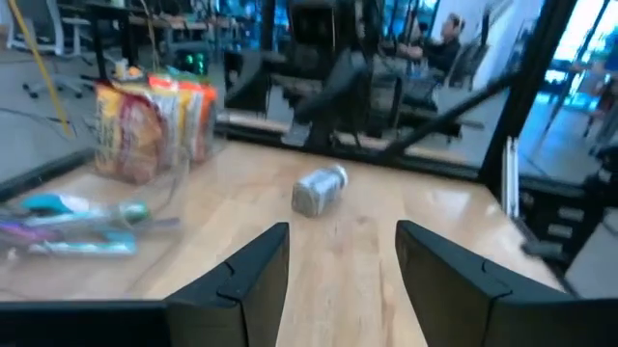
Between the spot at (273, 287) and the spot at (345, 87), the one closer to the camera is the spot at (273, 287).
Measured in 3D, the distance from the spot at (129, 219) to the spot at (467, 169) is 63.5 centimeters.
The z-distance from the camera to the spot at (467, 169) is 67.2 centimeters.
